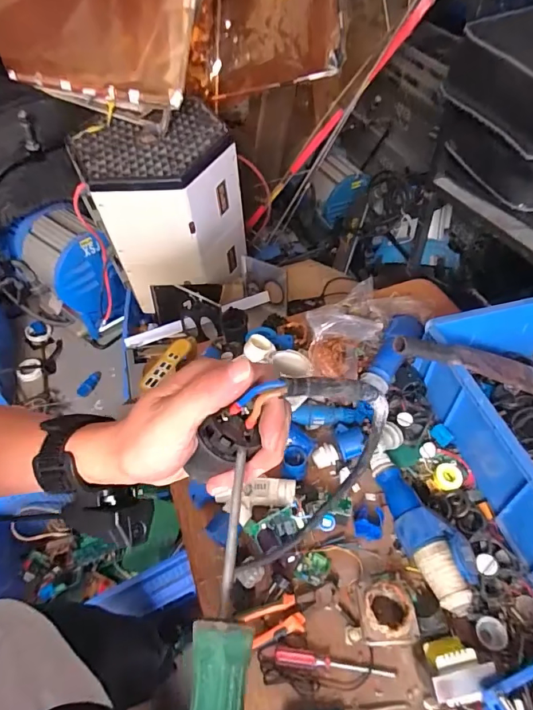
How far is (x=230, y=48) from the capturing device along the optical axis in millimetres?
1510

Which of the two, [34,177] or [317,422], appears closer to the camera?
[317,422]

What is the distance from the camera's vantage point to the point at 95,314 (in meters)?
1.918

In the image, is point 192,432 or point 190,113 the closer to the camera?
point 192,432

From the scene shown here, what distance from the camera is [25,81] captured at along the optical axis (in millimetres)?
1426

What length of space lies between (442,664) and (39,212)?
1.933 meters

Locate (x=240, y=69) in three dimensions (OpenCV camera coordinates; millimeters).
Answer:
(-88, -983, 1505)

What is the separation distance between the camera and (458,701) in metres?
0.585

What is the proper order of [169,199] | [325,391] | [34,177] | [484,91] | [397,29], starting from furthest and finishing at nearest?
[34,177] > [397,29] > [169,199] > [484,91] > [325,391]

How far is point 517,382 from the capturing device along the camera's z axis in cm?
81.9

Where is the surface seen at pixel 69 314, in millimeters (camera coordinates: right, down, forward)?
(-909, -188, 2015)

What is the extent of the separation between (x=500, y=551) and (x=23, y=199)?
5.722ft

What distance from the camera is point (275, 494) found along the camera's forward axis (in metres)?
0.784

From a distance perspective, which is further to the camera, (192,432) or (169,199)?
(169,199)

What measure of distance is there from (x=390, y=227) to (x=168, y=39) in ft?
3.246

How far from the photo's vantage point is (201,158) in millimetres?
1285

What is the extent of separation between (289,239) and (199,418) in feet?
6.147

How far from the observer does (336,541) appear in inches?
30.09

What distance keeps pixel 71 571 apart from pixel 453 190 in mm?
1498

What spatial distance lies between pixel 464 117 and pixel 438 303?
1.389 ft

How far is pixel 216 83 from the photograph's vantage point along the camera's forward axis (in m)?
1.541

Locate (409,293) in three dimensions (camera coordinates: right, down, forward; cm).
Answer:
(37.4, -16.2, 115.0)

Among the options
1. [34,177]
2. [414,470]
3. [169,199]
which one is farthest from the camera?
[34,177]
